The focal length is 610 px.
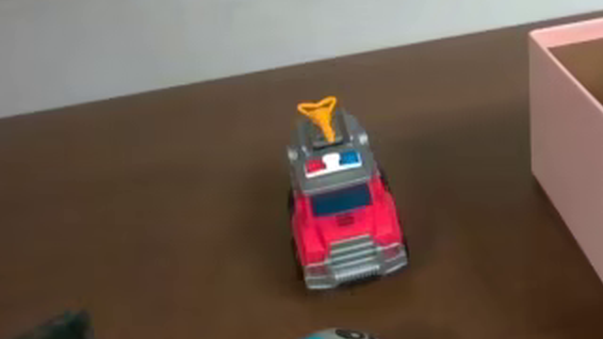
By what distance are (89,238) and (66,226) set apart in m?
0.028

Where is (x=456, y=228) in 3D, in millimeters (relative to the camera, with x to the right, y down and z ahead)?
(97, 37, 374)

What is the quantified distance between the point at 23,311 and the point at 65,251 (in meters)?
0.053

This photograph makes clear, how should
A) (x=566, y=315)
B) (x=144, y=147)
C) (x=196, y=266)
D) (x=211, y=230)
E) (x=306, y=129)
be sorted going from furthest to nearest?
(x=144, y=147), (x=211, y=230), (x=196, y=266), (x=306, y=129), (x=566, y=315)

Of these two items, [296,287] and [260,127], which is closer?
[296,287]

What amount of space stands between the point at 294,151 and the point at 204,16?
30.4 centimetres

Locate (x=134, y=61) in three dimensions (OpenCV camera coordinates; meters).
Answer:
(-0.163, -0.110, 0.637)

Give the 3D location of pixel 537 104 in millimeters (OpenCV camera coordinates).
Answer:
(145, -40, 356)

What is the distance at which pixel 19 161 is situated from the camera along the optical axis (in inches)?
22.81

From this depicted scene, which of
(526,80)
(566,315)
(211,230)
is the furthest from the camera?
(526,80)

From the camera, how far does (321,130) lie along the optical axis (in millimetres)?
355

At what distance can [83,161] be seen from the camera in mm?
554

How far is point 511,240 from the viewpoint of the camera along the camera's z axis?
0.355 m

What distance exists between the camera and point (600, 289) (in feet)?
1.012

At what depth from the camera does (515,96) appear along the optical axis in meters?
0.489

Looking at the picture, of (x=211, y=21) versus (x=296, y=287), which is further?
(x=211, y=21)

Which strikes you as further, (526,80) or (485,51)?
(485,51)

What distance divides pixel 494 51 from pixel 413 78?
3.48 inches

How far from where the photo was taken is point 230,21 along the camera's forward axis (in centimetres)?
61.3

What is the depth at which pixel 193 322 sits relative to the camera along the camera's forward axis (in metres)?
0.361

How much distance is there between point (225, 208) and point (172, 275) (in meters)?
0.067

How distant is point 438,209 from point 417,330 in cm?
9.8

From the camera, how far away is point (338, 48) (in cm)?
62.7
